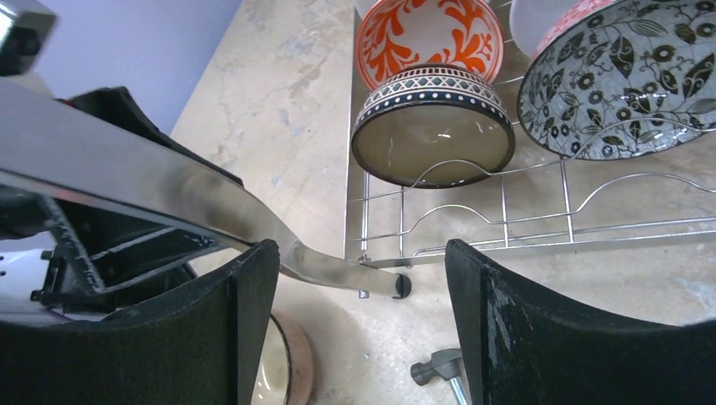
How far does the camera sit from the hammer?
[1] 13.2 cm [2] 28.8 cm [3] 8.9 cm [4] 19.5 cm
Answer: 2
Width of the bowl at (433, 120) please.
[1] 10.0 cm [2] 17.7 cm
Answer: 1
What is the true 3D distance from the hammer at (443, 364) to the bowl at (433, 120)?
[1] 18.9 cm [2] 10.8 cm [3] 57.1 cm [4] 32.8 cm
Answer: 1
